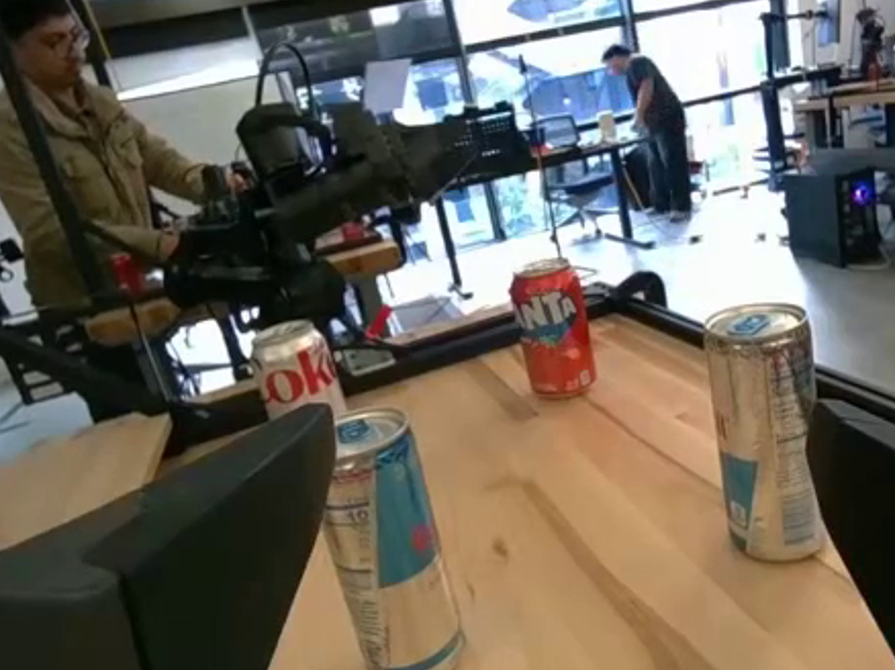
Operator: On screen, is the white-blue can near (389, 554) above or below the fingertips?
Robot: Below.
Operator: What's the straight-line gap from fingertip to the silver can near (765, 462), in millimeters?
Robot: 265 mm.
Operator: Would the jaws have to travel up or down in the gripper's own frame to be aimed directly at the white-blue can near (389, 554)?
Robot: Down.
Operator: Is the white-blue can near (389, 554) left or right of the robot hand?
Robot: Left.
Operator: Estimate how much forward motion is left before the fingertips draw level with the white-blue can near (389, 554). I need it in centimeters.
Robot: 14.9 cm.
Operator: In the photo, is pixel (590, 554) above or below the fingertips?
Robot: Below.
